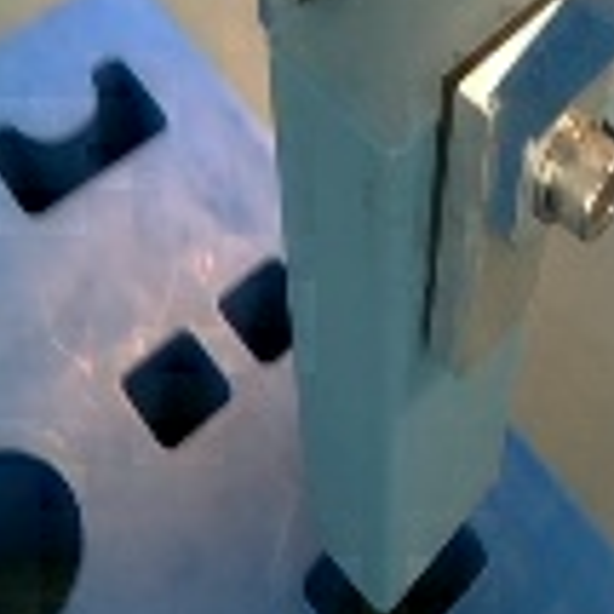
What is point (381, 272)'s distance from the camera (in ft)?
0.441

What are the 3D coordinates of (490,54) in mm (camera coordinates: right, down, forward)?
(25, -26, 125)

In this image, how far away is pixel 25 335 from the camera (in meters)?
0.248

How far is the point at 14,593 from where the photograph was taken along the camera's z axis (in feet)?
0.852

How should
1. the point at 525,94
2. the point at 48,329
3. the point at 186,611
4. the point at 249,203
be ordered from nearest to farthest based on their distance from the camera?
the point at 525,94 < the point at 186,611 < the point at 48,329 < the point at 249,203

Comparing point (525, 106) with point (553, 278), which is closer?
point (525, 106)

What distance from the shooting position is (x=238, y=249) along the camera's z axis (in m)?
0.268

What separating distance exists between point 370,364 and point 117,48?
0.182 metres

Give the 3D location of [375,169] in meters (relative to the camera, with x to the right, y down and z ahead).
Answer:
(0.009, -0.014, 0.123)

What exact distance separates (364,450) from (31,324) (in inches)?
4.76

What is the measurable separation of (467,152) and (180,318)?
0.482 feet

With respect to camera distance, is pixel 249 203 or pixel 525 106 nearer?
pixel 525 106

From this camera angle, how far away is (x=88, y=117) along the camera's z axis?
0.289 metres

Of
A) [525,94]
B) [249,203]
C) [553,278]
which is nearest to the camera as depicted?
[525,94]

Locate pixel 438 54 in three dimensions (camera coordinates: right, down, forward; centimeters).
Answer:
(1.8, -2.6, 12.7)

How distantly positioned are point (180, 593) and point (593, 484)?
15.1 cm

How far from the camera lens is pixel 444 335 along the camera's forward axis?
14.1 cm

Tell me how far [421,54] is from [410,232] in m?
0.019

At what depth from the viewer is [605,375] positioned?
318 mm

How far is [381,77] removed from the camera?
12.6 cm

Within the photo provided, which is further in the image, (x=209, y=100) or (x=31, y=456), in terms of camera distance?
(x=209, y=100)

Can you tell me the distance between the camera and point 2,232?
264mm

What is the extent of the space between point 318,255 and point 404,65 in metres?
0.030
